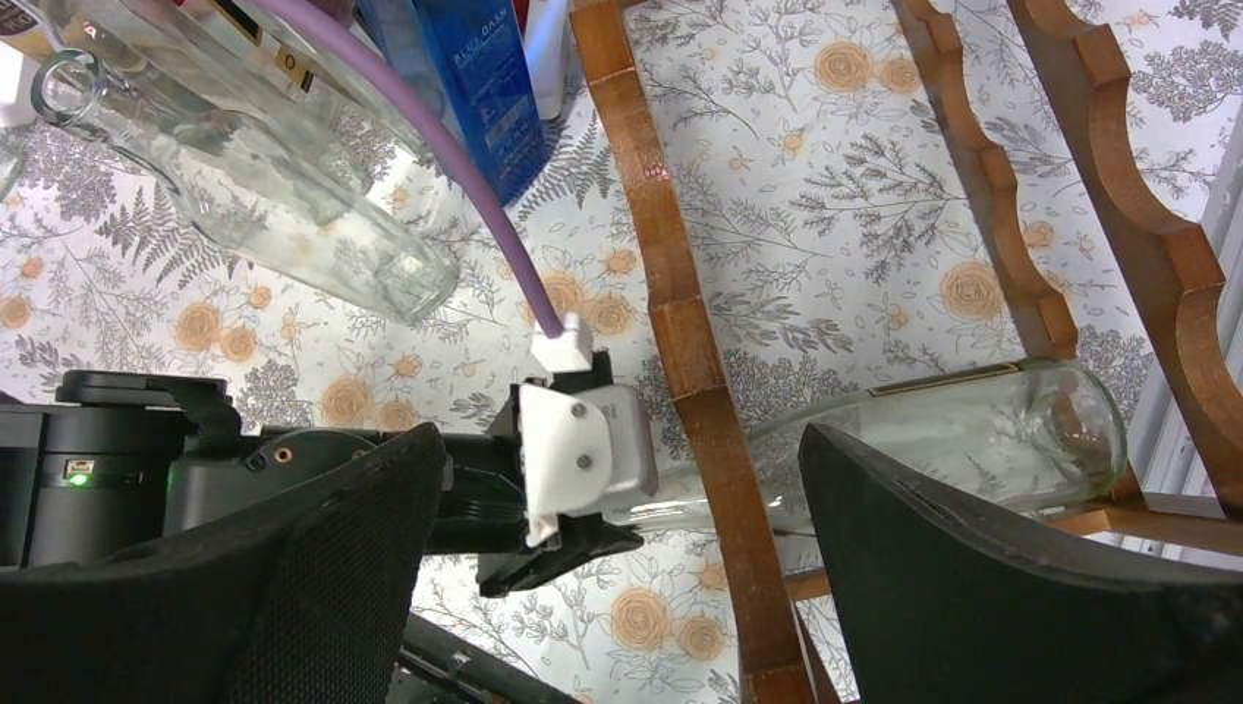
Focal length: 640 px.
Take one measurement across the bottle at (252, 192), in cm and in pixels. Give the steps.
Actual size ~ 26.0 cm
Opposite edges: (54, 54), (425, 313)
Apparent size = sqrt((425 - 54)**2 + (313 - 54)**2) = 452 px
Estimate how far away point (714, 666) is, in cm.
40.1
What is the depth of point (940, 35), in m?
0.405
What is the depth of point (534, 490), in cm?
23.5
